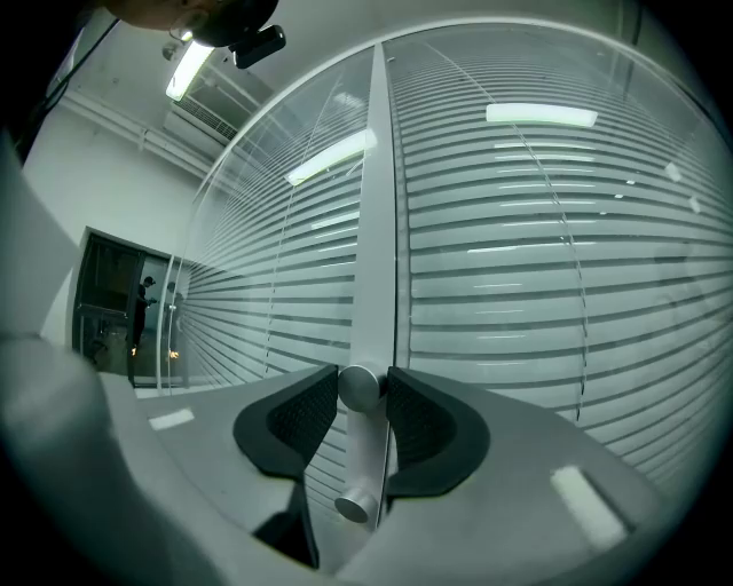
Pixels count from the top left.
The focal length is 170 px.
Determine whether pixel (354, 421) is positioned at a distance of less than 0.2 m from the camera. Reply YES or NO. YES.
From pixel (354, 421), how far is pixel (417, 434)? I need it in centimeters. Estimated: 7.0 cm.
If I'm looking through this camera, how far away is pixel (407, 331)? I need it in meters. It's 0.138 m away.
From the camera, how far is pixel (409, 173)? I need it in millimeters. Looks like 165 mm.
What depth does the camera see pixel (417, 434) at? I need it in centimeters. The camera is 7.3 cm from pixel (417, 434).
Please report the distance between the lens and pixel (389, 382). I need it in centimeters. Approximately 10.4 cm.
